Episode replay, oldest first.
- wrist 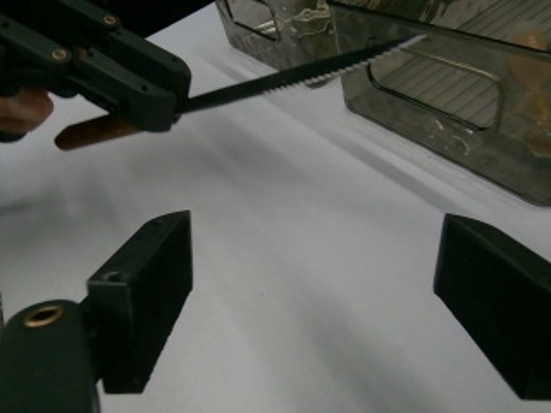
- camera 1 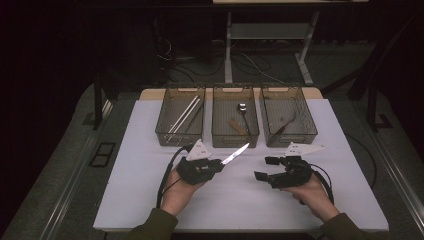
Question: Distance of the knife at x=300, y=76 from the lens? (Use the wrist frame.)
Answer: The depth is 147 mm.

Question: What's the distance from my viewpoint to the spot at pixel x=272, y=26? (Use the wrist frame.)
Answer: Looks like 312 mm.

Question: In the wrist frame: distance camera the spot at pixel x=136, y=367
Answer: Close to 68 mm.

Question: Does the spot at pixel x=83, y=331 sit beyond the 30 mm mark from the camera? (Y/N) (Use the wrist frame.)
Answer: Y

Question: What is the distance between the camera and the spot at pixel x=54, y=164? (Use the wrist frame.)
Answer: The spot at pixel x=54, y=164 sits about 336 mm away.

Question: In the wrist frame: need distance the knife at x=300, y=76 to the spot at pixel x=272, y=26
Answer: Looks like 193 mm.

